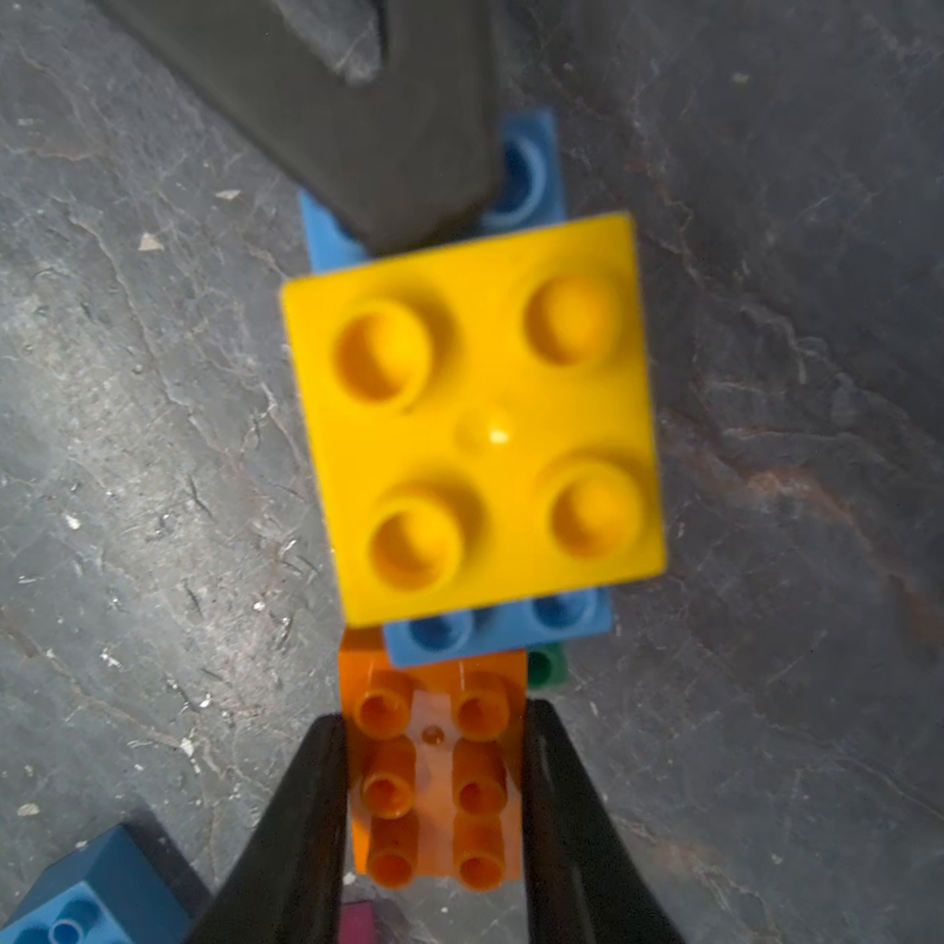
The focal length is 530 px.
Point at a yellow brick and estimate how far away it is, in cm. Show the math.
Pixel: (471, 359)
Edge pixels: (312, 452), (648, 392)
Size in pixels = √((648 - 312)² + (452 - 392)²) = 341 px
True size ≈ 3.1 cm
Distance from the camera = focal length × true size / size in pixels = 530 × 3.1 / 341 = 4.8 cm
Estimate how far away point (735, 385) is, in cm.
14.5
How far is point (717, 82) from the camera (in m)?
0.134
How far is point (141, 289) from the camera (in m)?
0.142
